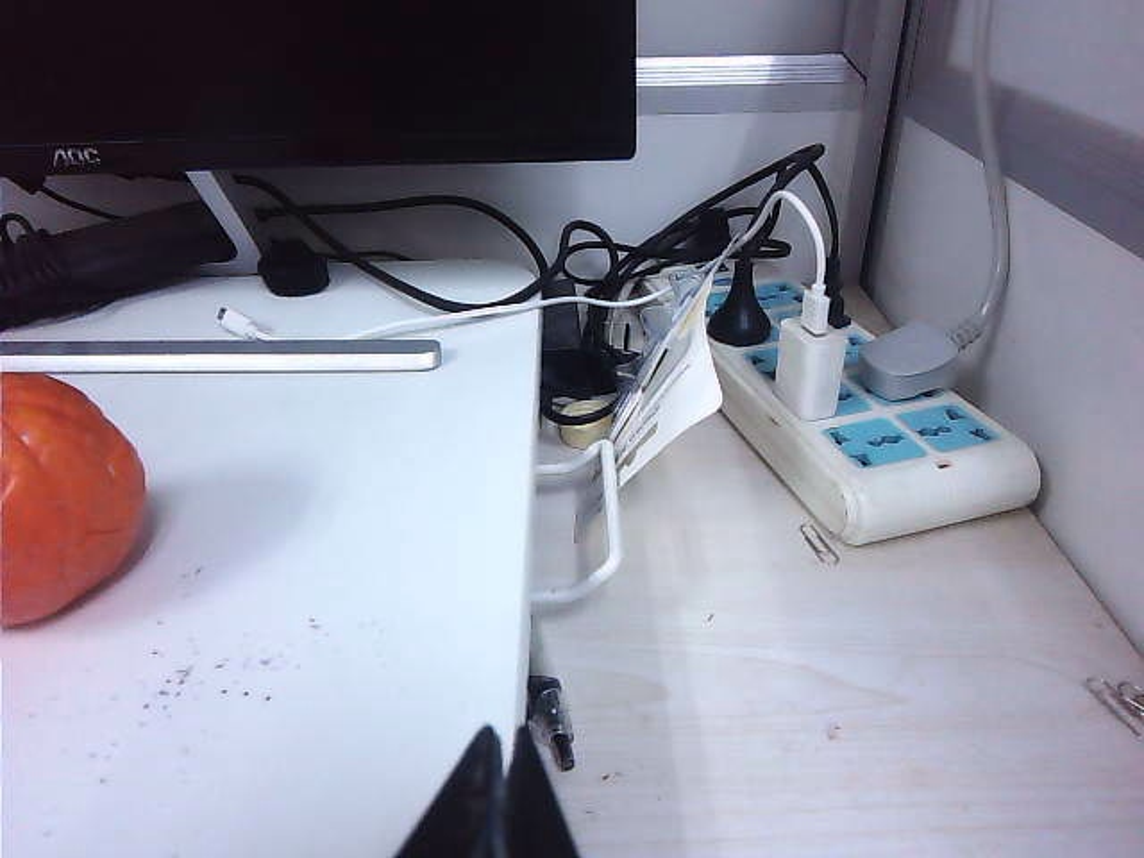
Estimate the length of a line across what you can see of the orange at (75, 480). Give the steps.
Real span ≈ 6.7 cm
Edges: (75, 386), (75, 605)
Apparent span = 605 − 386 = 219 px
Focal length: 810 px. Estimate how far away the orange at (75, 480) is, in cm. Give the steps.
Distance from the camera = focal length × real span / apparent span = 810 × 6.7 / 219 = 24.8 cm
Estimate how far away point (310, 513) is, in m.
0.297
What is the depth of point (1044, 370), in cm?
37.9
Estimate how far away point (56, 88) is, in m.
0.381
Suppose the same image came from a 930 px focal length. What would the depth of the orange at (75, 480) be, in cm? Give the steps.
Distance from the camera = focal length × real span / apparent span = 930 × 6.7 / 219 = 28.5 cm
